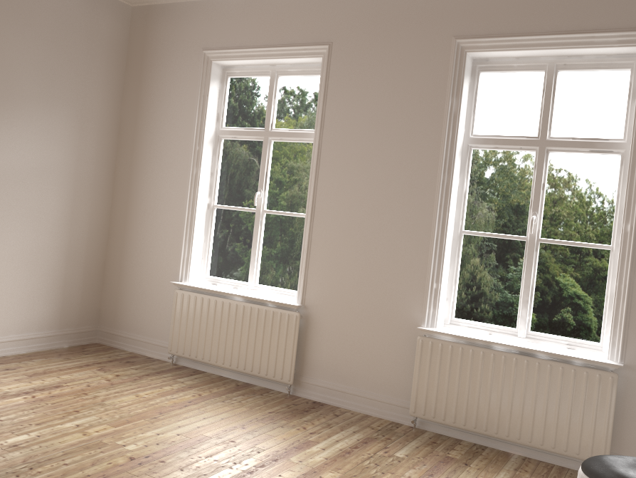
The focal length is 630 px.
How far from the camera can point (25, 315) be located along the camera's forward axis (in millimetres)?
5095

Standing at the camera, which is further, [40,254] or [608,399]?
[40,254]

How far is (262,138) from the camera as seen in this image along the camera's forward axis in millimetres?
5149

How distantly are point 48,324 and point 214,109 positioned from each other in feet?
7.38

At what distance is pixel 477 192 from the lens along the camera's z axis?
4.27 metres

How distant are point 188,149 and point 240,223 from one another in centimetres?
75

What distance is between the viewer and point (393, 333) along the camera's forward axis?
4.32 meters

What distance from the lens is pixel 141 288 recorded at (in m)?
5.50

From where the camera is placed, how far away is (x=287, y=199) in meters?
5.03

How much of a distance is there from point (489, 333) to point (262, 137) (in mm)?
2355

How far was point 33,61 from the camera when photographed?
4903 mm

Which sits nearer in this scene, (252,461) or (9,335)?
(252,461)

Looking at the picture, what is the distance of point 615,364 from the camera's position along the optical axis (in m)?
3.55

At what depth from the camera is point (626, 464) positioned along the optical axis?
2622 mm

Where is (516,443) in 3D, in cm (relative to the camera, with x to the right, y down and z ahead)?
(123, 126, 389)

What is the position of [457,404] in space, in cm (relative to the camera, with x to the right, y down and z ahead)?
(89, 105, 401)

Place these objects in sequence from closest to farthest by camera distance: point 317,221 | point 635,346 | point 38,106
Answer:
1. point 635,346
2. point 317,221
3. point 38,106

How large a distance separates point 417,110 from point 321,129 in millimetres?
753

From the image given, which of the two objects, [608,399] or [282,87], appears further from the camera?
[282,87]

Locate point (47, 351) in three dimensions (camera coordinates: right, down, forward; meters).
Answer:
(-2.21, 0.92, 5.23)

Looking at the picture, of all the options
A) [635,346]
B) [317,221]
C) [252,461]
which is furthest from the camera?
[317,221]

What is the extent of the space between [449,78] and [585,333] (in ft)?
6.10

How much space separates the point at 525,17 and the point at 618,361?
2.18m
